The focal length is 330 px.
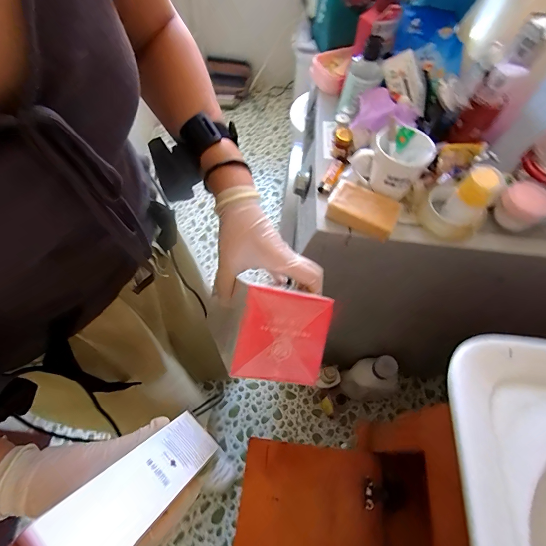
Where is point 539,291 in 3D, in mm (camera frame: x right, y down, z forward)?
(468, 32, 586)

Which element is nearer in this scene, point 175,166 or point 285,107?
point 175,166

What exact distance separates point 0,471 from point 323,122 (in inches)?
25.73

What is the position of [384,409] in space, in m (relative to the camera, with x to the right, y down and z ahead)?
(0.384, 0.468, 1.145)

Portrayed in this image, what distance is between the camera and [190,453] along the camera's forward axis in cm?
29.2

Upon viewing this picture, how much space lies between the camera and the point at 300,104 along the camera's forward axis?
122.6 centimetres

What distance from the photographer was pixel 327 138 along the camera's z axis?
62.4 cm

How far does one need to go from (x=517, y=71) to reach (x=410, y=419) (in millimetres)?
544

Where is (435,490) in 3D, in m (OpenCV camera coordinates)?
(0.228, 0.306, 0.469)

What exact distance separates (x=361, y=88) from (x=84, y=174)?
1.627 feet

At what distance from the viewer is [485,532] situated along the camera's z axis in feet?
1.04

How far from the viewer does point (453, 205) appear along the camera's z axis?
542 mm

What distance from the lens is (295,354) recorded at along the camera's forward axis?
11.67 inches

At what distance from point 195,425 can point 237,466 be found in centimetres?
86.7

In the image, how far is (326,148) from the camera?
24.11 inches

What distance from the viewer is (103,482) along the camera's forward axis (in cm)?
21.8

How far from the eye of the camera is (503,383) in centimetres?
38.2

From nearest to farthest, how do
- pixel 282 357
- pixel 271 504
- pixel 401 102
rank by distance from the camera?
pixel 282 357
pixel 401 102
pixel 271 504

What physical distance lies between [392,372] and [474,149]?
2.054ft

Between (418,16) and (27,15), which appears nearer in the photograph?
(27,15)

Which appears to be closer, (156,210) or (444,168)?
(156,210)

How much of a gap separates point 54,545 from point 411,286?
0.80 metres

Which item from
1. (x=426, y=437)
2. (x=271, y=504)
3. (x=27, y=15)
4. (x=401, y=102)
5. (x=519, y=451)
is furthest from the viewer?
(x=271, y=504)
